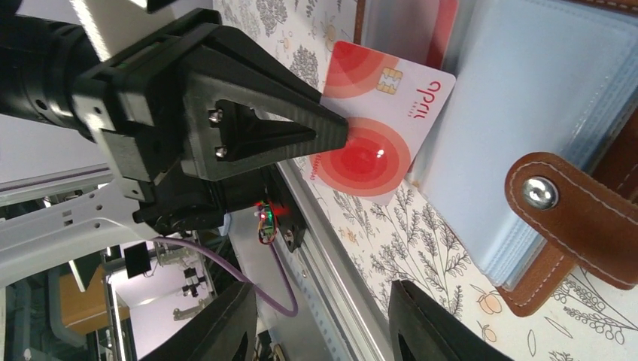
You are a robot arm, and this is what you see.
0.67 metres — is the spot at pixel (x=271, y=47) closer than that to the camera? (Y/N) Y
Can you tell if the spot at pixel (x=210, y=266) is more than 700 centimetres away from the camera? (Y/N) N
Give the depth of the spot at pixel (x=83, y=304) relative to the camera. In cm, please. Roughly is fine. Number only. 358
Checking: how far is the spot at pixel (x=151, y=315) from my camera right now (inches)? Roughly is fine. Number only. 139
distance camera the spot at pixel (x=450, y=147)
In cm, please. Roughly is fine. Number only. 14
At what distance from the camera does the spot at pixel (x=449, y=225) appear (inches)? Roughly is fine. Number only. 6
